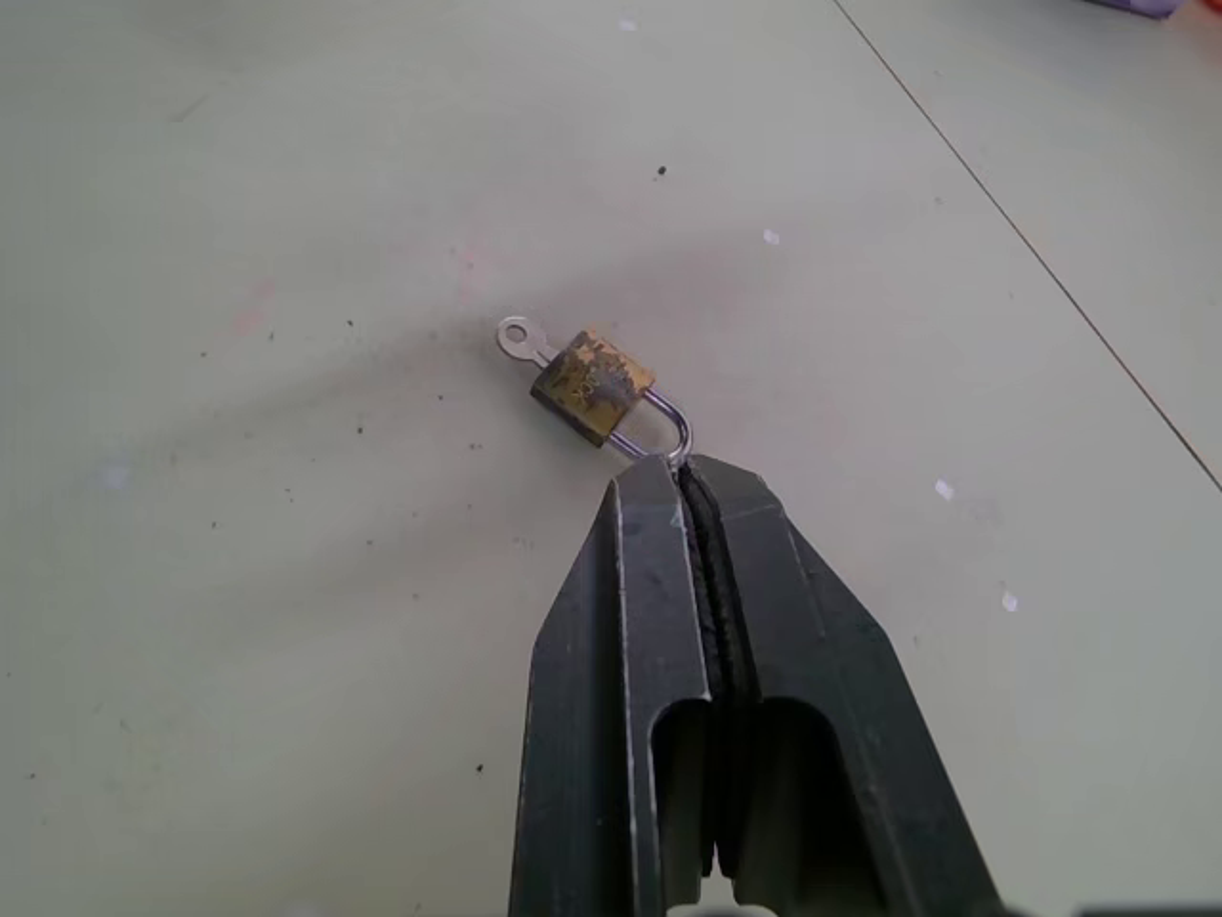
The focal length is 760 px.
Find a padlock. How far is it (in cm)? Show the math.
Pixel: (592, 383)
Edge pixels: (569, 424), (619, 352)
Size in the image = √((619 - 569)² + (424 - 352)²) = 88 px
Actual size ≈ 2.1 cm
Depth = focal length × actual size / size in the image = 760 × 2.1 / 88 = 18.1 cm
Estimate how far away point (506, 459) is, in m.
0.164
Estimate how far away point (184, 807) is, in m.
0.118
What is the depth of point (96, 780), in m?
0.118
